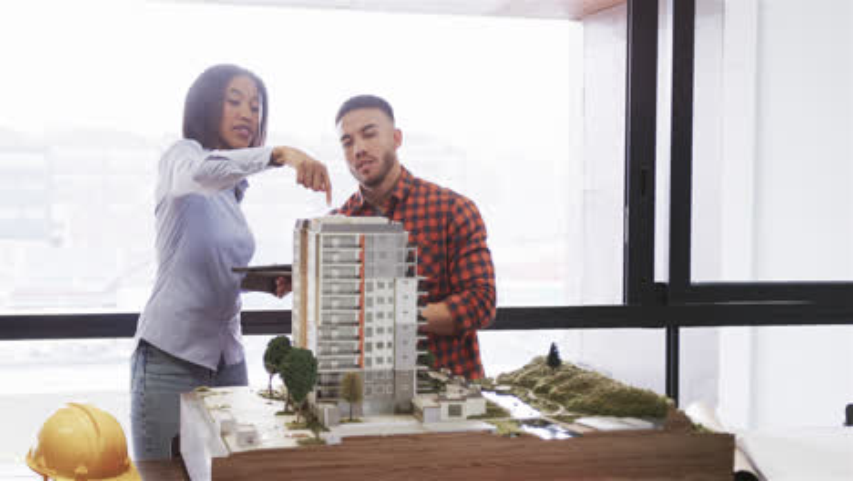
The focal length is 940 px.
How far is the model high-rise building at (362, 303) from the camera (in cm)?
172.6
